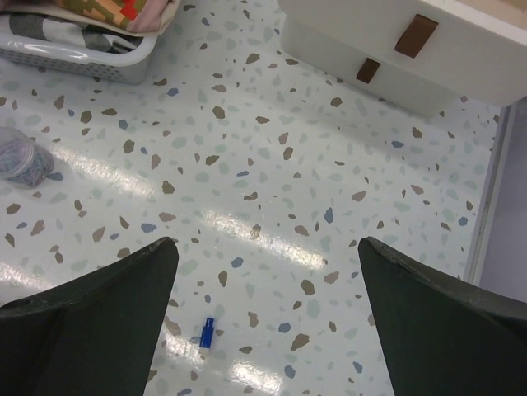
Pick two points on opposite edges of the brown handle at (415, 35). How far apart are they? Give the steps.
True span ≈ 2.0 cm
Edge pixels: (406, 29), (425, 42)
Span in the image = √((425 - 406)² + (42 - 29)²) = 23 px
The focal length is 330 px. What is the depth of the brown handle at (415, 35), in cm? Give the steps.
Distance from the camera = focal length × true span / span in the image = 330 × 2.0 / 23 = 28.7 cm
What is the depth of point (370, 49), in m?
0.32
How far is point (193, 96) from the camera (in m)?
0.46
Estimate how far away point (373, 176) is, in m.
0.46
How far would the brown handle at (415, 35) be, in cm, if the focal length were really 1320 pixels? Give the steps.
Distance from the camera = focal length × true span / span in the image = 1320 × 2.0 / 23 = 114.8 cm
